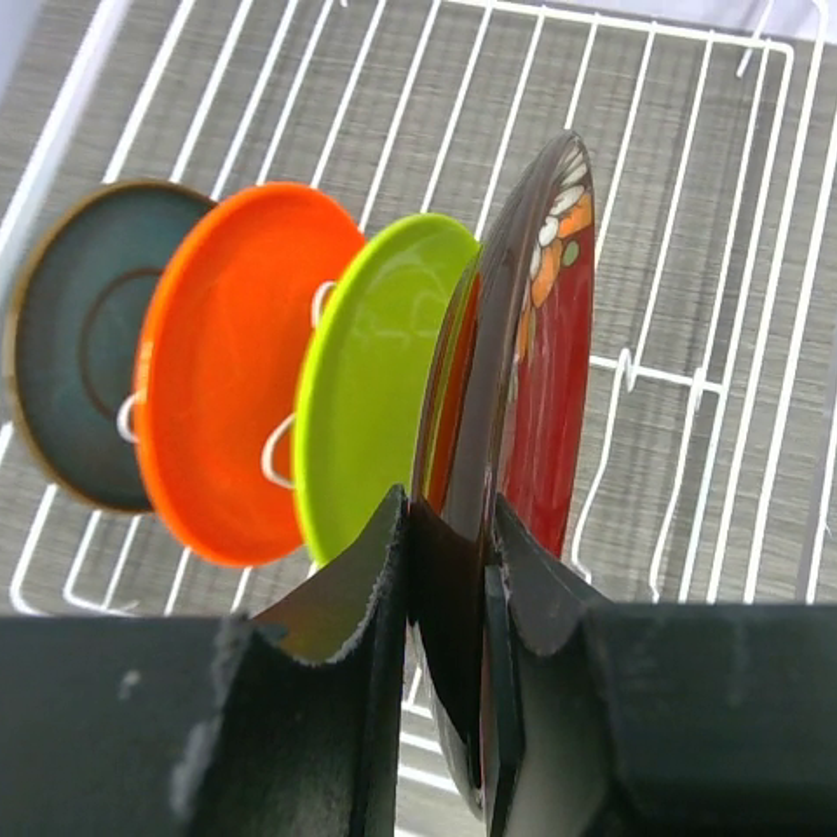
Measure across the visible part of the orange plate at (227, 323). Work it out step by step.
Real size ≈ 13.4 cm
Opposite edges: (197, 552), (274, 183)
Apparent size = √((274 - 197)² + (552 - 183)²) = 377 px
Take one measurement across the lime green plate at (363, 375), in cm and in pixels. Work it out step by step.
Real size ≈ 12.1 cm
Opposite edges: (315, 562), (417, 215)
Apparent size = √((417 - 315)² + (562 - 215)²) = 362 px
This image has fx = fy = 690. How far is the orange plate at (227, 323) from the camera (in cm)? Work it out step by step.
Distance from the camera = focal length · real size / apparent size = 690 · 13.4 / 377 = 24.5 cm
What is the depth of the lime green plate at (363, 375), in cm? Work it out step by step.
Distance from the camera = focal length · real size / apparent size = 690 · 12.1 / 362 = 23.1 cm
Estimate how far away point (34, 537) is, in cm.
34.4
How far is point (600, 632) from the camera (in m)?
0.04
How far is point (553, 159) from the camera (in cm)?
14.9
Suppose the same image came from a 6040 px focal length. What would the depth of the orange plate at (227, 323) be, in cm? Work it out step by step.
Distance from the camera = focal length · real size / apparent size = 6040 · 13.4 / 377 = 214.7 cm
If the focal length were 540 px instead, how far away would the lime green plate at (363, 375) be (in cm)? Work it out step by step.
Distance from the camera = focal length · real size / apparent size = 540 · 12.1 / 362 = 18.0 cm
